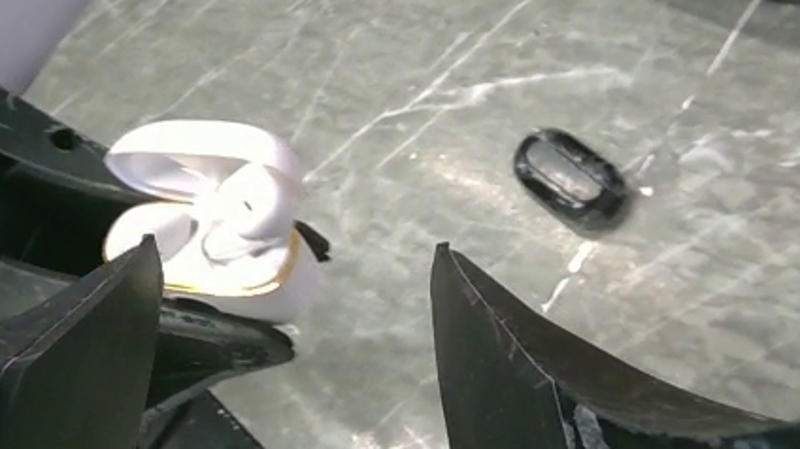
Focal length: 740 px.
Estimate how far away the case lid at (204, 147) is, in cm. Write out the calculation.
Real size: about 1.8 cm
Edges: (204, 121), (204, 195)
Size in the image = 195 - 121 = 74 px
Depth = focal length * real size / size in the image = 740 * 1.8 / 74 = 18.0 cm
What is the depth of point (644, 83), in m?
0.432
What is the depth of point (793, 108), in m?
0.390
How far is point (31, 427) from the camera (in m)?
0.085
